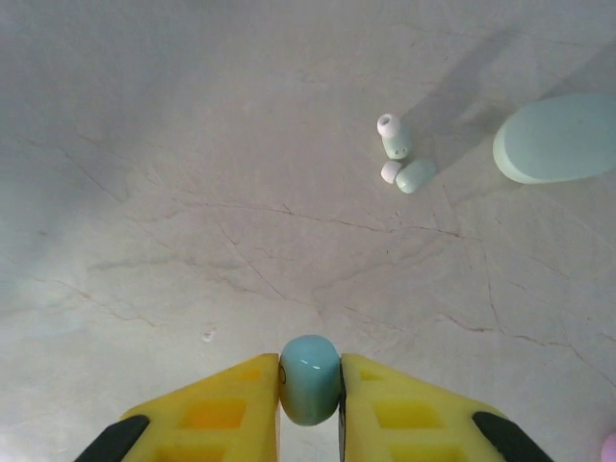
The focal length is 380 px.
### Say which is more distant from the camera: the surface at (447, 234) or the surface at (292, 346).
The surface at (447, 234)

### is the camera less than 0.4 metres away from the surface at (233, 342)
Yes

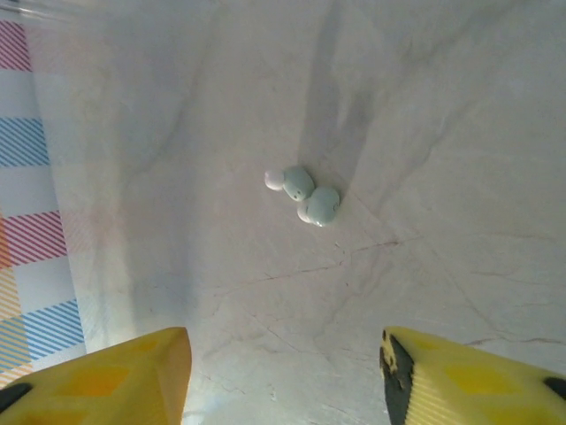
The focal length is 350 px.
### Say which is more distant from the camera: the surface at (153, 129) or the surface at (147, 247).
The surface at (147, 247)

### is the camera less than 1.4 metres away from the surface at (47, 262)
Yes

